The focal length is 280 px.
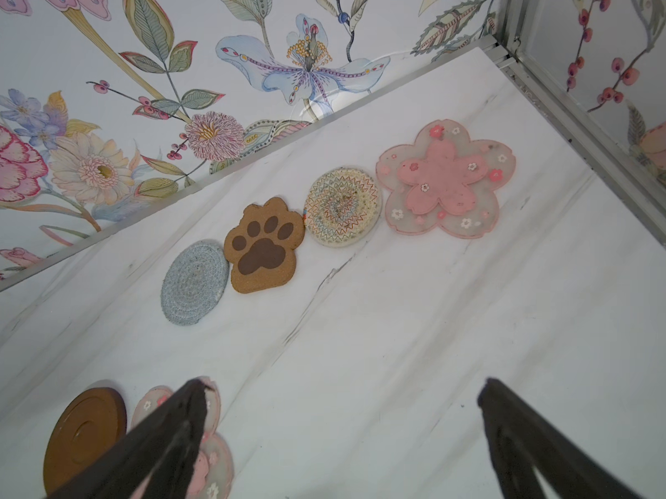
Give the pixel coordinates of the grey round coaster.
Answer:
(195,283)

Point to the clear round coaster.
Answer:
[342,207]

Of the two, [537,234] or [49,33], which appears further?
[49,33]

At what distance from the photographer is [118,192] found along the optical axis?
0.485 metres

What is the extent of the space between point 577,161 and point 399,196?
18.4 centimetres

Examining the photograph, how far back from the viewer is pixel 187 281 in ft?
1.298

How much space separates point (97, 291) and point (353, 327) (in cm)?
41.9

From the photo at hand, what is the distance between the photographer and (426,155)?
13.39 inches

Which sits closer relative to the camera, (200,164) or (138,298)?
(138,298)

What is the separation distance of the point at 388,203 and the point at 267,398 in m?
0.243

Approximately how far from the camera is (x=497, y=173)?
30.2 cm

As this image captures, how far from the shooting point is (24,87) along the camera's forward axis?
1.103ft

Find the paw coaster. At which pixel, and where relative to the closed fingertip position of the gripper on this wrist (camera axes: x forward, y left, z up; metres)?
(264, 244), offset (0.273, 0.091, 0.053)

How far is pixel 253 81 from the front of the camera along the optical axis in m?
0.395

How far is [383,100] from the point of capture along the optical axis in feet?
1.302

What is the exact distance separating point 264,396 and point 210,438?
0.227 feet

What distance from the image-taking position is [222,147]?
1.525 feet

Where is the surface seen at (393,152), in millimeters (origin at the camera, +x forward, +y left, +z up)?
(356, -78, 118)

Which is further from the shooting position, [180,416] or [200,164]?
[200,164]

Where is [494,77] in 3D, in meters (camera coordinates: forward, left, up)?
(0.348, -0.210, 0.210)
